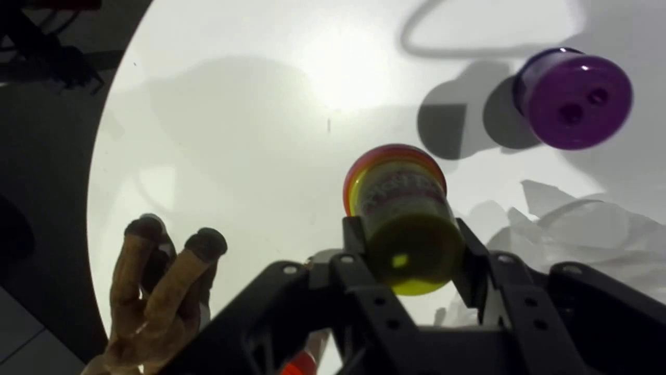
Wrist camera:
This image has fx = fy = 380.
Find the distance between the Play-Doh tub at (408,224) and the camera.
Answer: 144 mm
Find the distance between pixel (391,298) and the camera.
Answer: 98 mm
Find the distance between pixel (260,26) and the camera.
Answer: 269 mm
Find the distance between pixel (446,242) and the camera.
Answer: 146 mm
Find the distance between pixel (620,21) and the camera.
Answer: 214 mm
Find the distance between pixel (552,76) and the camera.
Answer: 182 mm
